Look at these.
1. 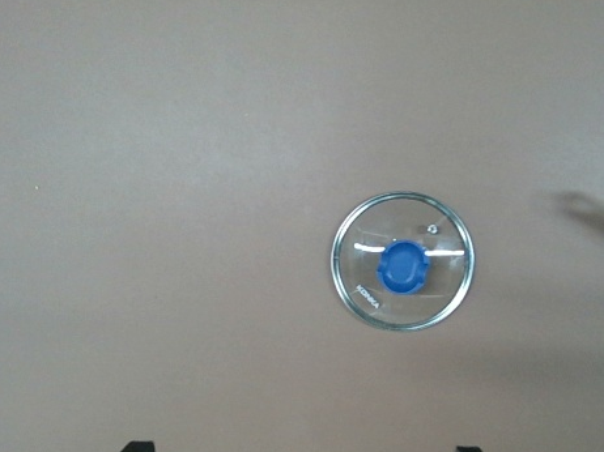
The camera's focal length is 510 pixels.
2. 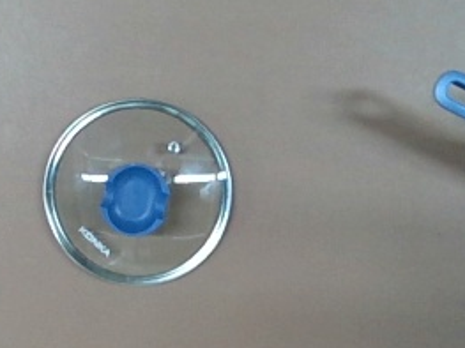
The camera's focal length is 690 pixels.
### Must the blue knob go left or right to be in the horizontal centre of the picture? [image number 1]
Left

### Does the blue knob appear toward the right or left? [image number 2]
Left

